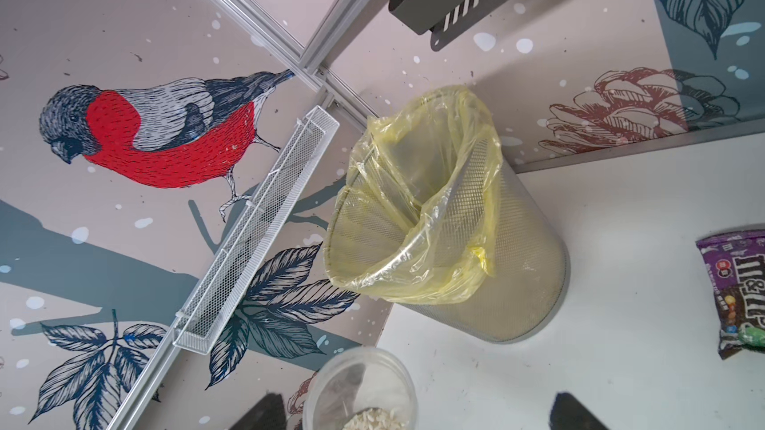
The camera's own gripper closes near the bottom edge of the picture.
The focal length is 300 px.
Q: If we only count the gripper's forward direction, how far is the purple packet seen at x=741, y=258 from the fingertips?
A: 204 mm
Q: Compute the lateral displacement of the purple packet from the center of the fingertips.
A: right: 329 mm
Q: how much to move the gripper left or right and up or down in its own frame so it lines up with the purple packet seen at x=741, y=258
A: right: 329 mm; down: 66 mm
